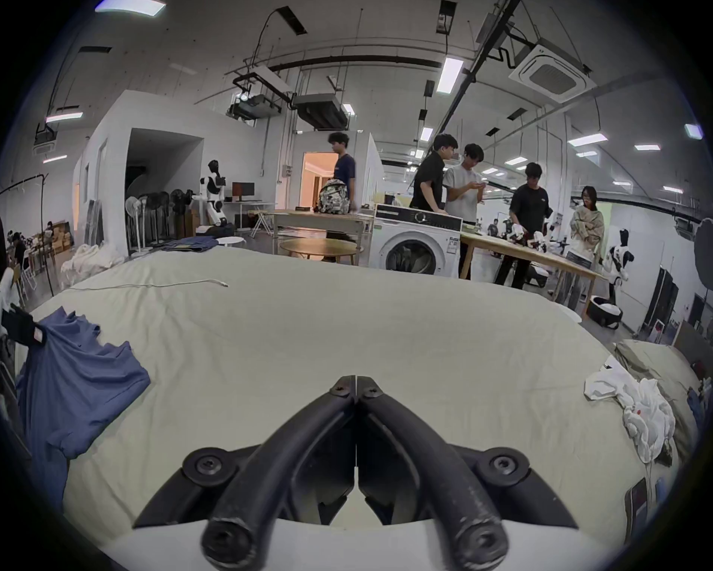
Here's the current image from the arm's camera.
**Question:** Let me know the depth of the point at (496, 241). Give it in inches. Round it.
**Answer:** It's about 50 inches away.

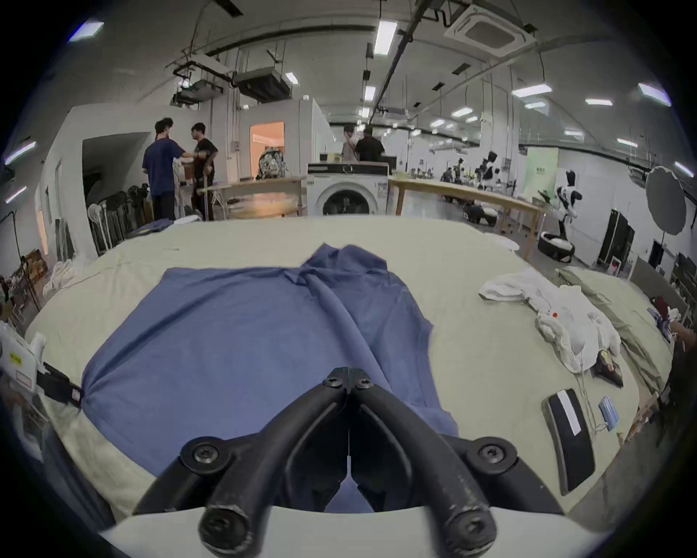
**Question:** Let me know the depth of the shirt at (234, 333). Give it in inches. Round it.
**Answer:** It's about 12 inches away.

